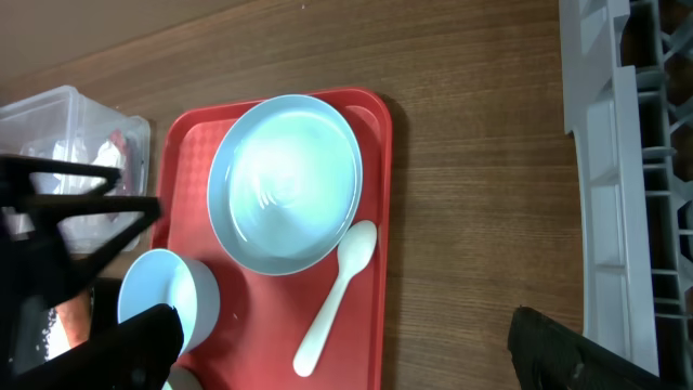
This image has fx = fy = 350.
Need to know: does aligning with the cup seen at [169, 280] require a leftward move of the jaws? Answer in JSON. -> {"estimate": true}
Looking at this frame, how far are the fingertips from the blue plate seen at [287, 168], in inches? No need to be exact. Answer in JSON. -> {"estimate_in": 12}
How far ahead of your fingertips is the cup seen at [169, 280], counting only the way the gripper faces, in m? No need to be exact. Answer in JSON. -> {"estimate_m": 0.26}
